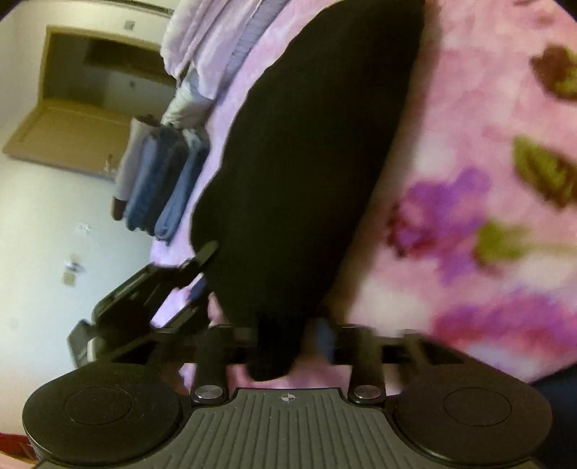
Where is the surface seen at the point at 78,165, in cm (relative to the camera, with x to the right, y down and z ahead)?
(-156.9, -63.7, 145.5)

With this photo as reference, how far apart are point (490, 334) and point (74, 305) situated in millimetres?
1847

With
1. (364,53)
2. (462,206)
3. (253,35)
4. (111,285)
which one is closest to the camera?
(462,206)

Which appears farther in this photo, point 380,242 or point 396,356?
point 380,242

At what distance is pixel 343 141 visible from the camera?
0.138 m

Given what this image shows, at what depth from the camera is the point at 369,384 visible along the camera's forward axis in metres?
0.061

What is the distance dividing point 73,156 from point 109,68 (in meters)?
1.445

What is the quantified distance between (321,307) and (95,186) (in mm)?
2176

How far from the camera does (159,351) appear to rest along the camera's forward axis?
74 millimetres

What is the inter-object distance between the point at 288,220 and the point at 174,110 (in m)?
0.787

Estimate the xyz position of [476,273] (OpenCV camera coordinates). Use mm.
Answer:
(74, 9, 88)

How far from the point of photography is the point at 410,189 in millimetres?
123

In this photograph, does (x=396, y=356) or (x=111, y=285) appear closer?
(x=396, y=356)

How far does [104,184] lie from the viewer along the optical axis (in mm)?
1687

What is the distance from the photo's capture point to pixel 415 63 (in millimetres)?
123

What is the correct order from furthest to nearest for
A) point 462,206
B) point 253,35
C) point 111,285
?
point 111,285 → point 253,35 → point 462,206

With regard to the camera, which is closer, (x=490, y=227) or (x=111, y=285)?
(x=490, y=227)

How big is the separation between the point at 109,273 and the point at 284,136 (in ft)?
5.937

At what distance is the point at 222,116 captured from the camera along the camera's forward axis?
22.75 inches

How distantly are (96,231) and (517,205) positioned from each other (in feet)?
6.764

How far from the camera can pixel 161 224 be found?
661 millimetres

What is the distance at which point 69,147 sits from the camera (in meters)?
1.414

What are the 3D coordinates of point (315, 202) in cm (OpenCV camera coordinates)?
(1.4, -2.6, 14.6)
